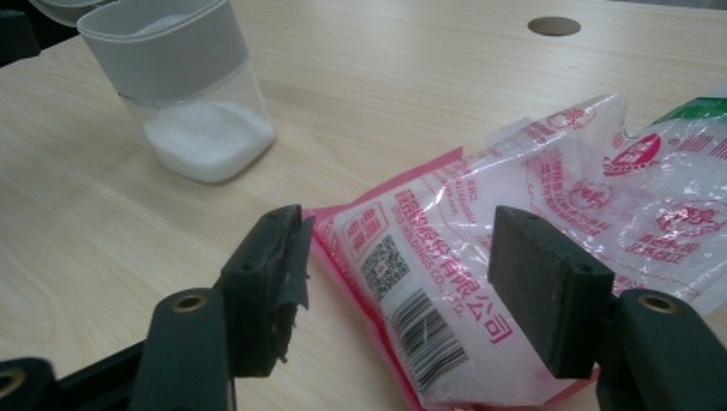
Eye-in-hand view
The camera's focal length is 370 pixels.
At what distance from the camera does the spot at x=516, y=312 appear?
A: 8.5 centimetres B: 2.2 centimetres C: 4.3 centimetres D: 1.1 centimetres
A
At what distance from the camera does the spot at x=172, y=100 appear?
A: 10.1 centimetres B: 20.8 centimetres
B
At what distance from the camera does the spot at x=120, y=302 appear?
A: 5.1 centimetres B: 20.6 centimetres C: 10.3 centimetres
B
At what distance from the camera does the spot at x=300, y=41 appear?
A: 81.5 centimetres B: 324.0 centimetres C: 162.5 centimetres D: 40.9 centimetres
D
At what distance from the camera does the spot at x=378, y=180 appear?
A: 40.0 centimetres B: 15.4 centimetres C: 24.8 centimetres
C
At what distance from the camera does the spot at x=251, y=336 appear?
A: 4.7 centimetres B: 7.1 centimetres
B
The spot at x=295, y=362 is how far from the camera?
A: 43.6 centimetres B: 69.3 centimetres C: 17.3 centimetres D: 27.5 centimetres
C
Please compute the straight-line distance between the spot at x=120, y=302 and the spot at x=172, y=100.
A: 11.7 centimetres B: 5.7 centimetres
A
